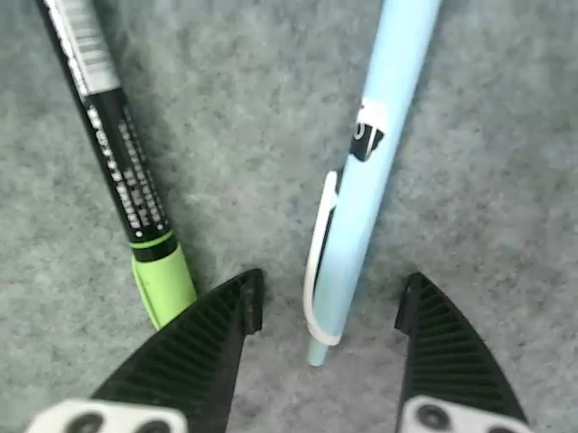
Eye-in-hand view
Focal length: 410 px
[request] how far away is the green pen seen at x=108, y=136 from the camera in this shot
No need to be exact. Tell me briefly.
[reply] The green pen seen at x=108, y=136 lies at roughly 9 centimeters from the camera.
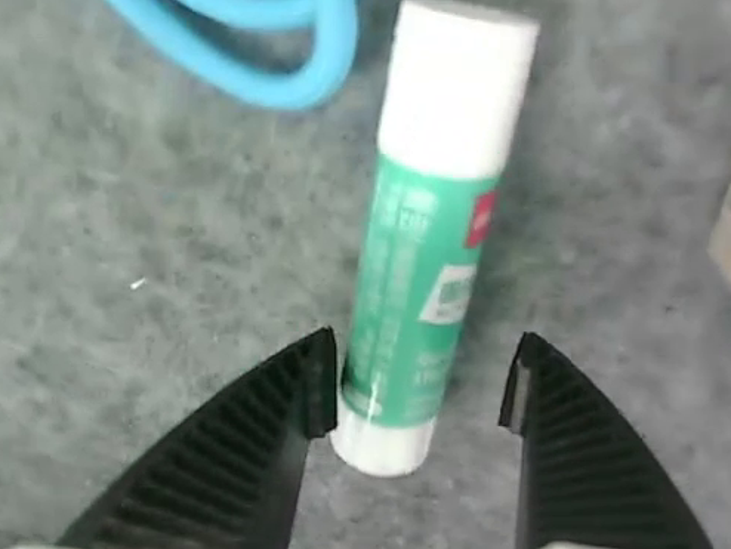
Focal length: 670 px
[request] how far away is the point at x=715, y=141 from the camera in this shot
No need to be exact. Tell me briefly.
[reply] The point at x=715, y=141 lies at roughly 11 centimeters from the camera.
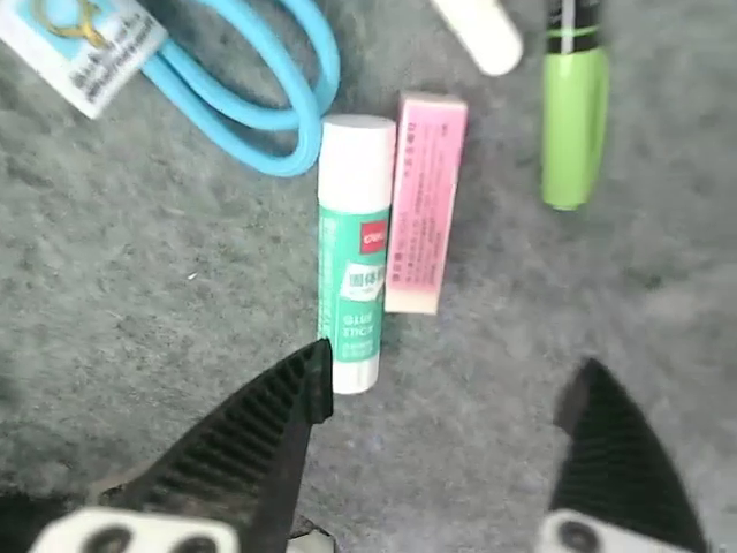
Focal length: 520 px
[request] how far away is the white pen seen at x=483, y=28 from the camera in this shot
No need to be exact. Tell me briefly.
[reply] The white pen seen at x=483, y=28 lies at roughly 13 centimeters from the camera.
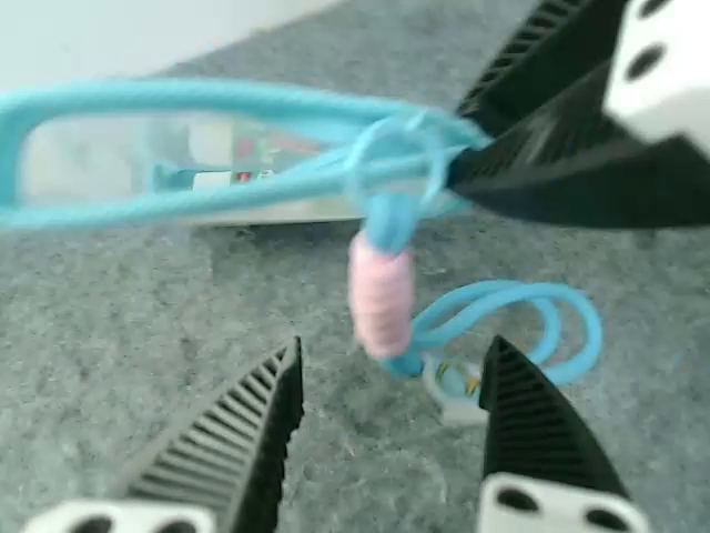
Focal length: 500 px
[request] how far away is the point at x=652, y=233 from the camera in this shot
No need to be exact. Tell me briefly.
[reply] The point at x=652, y=233 lies at roughly 24 centimeters from the camera.
